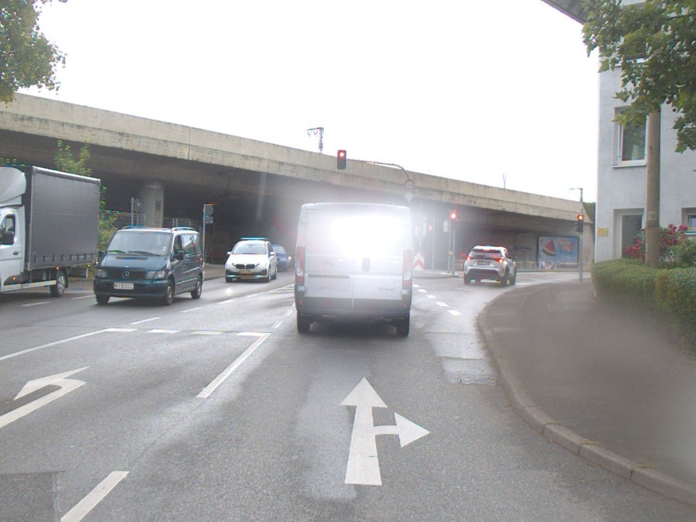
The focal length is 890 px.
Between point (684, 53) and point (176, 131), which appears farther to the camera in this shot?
point (176, 131)

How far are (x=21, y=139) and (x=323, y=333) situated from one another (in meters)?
32.6

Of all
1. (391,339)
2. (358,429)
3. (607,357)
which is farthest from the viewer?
(391,339)

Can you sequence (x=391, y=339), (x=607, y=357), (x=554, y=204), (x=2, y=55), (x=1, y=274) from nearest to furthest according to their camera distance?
(x=607, y=357)
(x=391, y=339)
(x=2, y=55)
(x=1, y=274)
(x=554, y=204)

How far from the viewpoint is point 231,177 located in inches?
2138

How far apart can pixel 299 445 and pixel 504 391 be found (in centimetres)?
380

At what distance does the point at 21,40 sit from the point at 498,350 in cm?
1223

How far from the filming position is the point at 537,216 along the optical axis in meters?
79.9

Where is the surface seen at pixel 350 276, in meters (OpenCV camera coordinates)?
(0.03, 0.25, 15.06)

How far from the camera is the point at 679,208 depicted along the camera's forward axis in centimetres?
2426

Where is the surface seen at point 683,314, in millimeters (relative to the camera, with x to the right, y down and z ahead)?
(4678, 721, 12709)

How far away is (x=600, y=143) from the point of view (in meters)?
25.5

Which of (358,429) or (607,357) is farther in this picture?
(607,357)

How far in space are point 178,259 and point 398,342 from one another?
8725 mm

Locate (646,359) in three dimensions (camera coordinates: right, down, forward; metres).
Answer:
(3.95, 1.24, 12.03)

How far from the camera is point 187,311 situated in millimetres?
20136

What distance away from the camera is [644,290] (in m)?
15.1

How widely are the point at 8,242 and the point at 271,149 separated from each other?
34.1 m

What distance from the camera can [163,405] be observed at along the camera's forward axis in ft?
28.6

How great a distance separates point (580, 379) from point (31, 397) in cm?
609

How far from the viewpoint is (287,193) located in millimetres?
58205

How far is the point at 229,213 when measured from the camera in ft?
244
